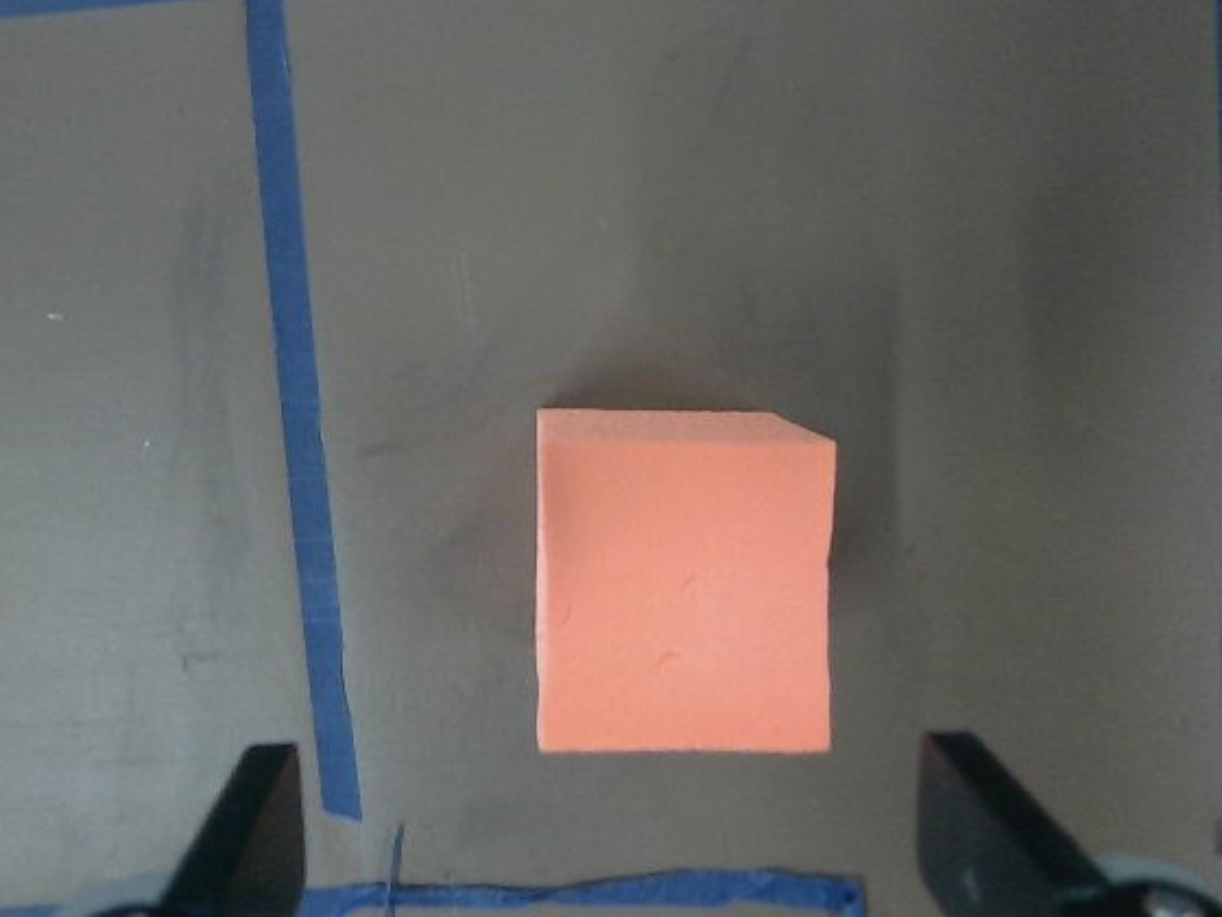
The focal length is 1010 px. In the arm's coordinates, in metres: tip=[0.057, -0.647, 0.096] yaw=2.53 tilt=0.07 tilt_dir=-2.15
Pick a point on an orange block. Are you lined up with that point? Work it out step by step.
Orange block: at (681, 632)
Where the gripper would land: (590, 681)
Gap right in the image ~ 0.018 m
Gap up in the image ~ 0.010 m
Image right, in the arm's axes = (cos(yaw), sin(yaw)) = (cos(2.53), sin(2.53)) = (-0.819, 0.574)
Image up, in the arm's axes = (-sin(yaw), cos(yaw)) = (-0.574, -0.819)
Move = gap right * image right + gap up * image up = 0.018 * (-0.819, 0.574) + 0.010 * (-0.574, -0.819) = (-0.020, 0.002) m
New position = tip + move = (0.057, -0.647) + (-0.020, 0.002) = (0.037, -0.645) m
Distance to move = sqrt((-0.020)**2 + 0.002**2) = 0.02010 m
Lined up (within 0.02 m)? 0.02010 >= 0.02, so no
